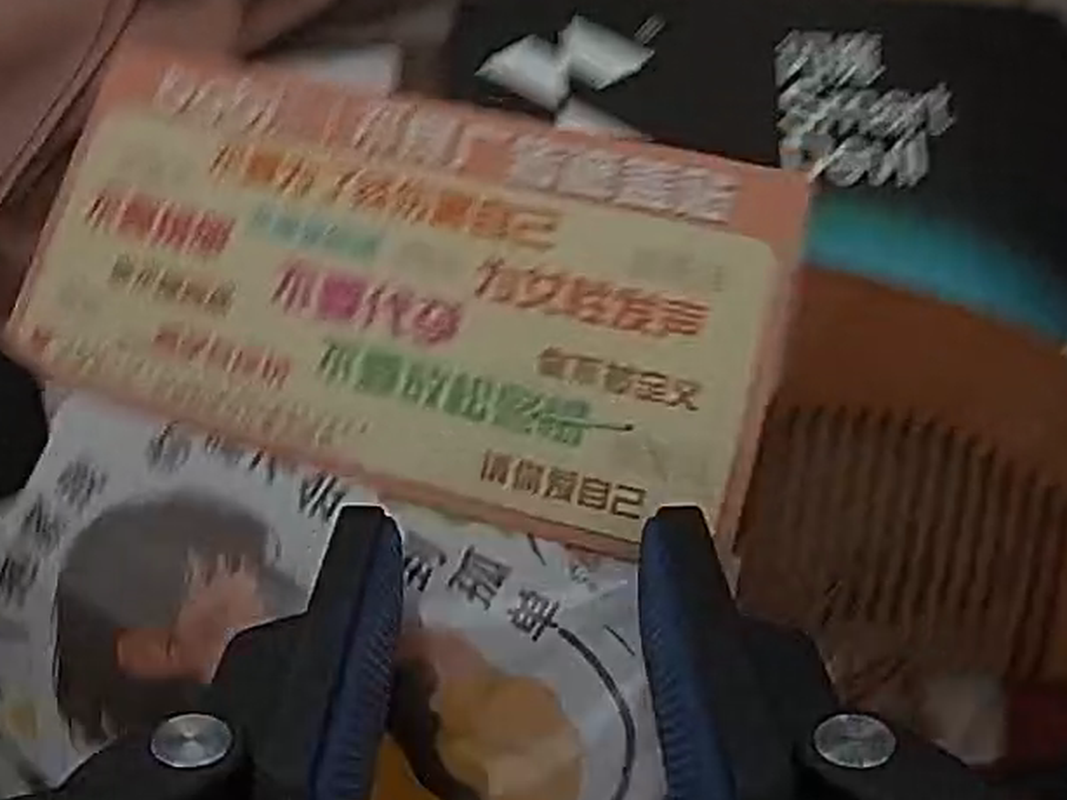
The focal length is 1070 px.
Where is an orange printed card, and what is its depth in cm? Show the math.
Pixel: (515, 320)
Opposite edges: (367, 479), (442, 104)
Size in the image = √((442 − 367)² + (479 − 104)²) = 382 px
Real size ≈ 5.2 cm
Distance = focal length × real size ÷ size in the image = 1070 × 5.2 ÷ 382 = 14.6 cm
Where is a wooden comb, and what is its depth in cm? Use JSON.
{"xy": [941, 510], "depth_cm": 12.5}
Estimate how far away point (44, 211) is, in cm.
15.8
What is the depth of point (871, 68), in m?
0.158
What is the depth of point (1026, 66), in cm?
15.5
